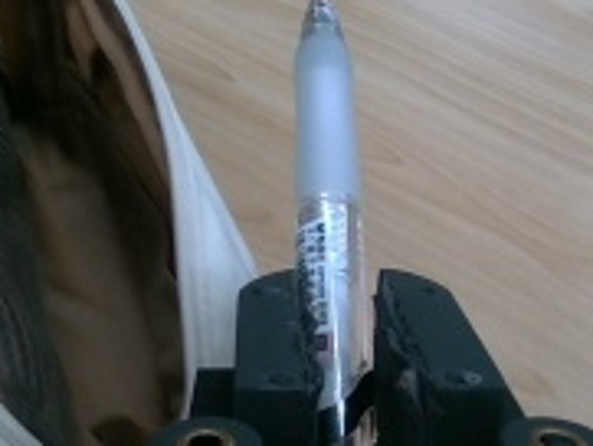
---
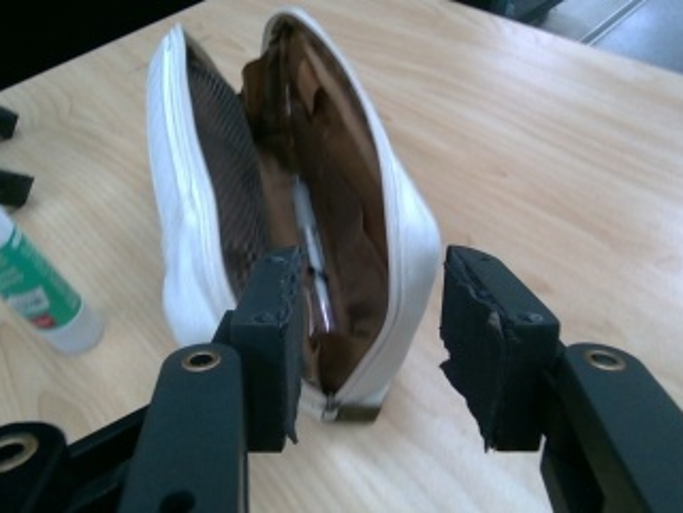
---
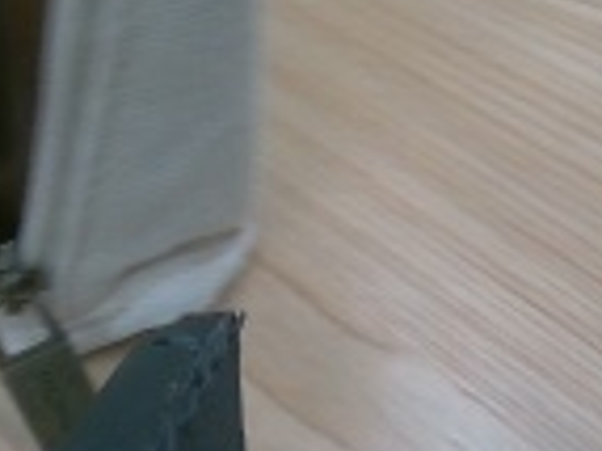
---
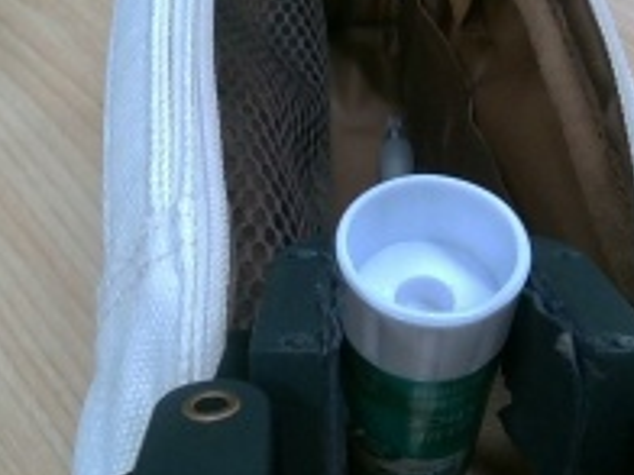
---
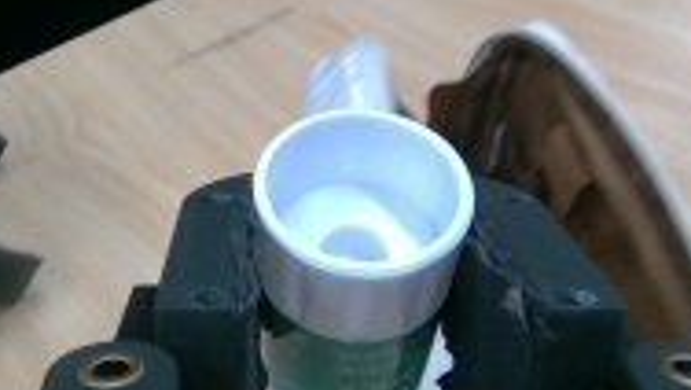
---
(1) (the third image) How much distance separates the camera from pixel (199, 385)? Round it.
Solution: 8 centimetres.
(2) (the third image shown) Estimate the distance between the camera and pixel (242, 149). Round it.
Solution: 12 centimetres.
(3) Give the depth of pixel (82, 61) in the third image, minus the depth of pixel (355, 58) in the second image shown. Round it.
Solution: -31 centimetres.
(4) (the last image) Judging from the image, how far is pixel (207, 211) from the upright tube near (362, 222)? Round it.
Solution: 2 centimetres.
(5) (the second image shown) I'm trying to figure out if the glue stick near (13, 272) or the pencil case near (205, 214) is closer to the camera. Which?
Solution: The pencil case.
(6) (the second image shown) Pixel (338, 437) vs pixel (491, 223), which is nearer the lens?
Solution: Pixel (338, 437).
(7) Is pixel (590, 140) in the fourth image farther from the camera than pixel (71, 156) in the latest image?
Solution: No.
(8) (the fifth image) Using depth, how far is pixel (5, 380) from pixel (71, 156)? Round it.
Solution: 13 centimetres.
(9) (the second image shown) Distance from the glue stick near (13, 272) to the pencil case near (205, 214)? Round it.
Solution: 10 centimetres.
